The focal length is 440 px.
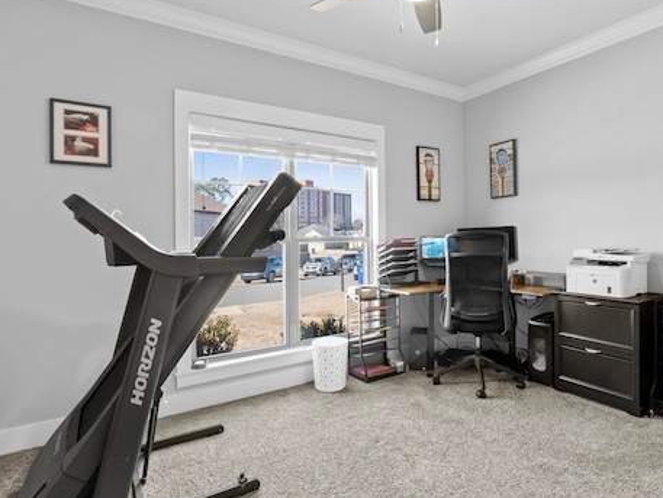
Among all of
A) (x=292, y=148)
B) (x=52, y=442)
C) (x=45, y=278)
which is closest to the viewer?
(x=52, y=442)

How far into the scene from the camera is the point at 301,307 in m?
3.83

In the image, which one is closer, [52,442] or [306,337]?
[52,442]

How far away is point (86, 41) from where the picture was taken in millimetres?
2878

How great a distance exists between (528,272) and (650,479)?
200 cm

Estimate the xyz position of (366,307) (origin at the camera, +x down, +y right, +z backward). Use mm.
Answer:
(523, 330, -3976)

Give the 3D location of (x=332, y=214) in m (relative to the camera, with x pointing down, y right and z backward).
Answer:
(-0.31, 0.03, -3.95)

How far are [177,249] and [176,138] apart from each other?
760mm

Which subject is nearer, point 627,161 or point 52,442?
point 52,442

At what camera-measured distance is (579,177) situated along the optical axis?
345cm

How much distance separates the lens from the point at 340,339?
358 centimetres

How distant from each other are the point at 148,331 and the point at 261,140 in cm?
220

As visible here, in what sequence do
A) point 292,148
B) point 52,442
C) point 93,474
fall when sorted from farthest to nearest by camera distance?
point 292,148, point 52,442, point 93,474

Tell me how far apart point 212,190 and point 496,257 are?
2.22m

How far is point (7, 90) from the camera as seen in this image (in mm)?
2691

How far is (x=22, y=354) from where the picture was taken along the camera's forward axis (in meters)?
2.75

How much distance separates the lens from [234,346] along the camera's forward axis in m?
3.61

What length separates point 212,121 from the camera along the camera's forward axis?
327cm

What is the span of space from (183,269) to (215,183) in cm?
201

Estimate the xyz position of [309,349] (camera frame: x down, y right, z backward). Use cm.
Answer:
(82, -16, -367)

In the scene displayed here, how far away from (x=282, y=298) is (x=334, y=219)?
825 millimetres

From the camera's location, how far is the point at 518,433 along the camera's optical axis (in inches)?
101

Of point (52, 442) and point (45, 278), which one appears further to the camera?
point (45, 278)
